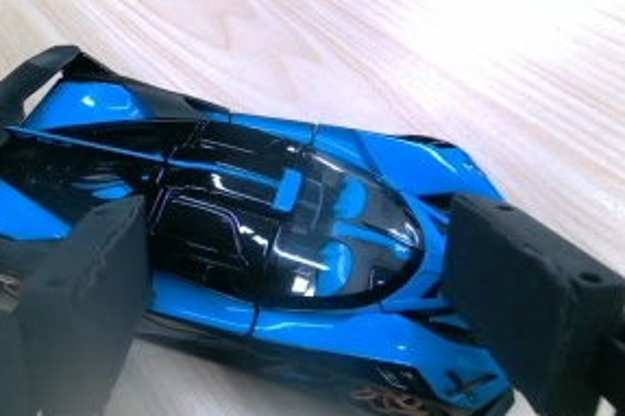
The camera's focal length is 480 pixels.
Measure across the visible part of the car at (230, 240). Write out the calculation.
Actual span ≈ 6.2 cm
Endpoints: (195, 345), (273, 118)
Span in the image = √((273 − 195)² + (345 − 118)²) = 240 px
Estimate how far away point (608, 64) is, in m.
0.17
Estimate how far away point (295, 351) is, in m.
0.10
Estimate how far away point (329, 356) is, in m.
0.09
